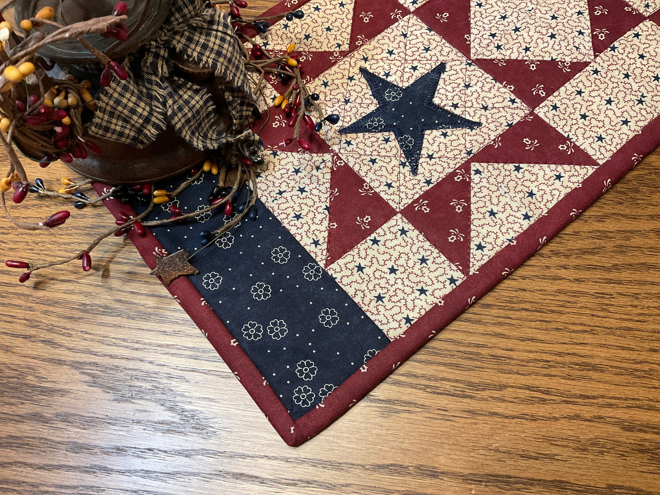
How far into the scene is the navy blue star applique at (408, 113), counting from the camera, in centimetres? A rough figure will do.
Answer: 48
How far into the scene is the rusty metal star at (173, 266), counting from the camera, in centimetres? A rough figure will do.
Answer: 45
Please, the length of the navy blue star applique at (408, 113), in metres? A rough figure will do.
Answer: 0.08
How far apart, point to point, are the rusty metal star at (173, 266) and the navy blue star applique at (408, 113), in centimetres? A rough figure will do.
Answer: 16
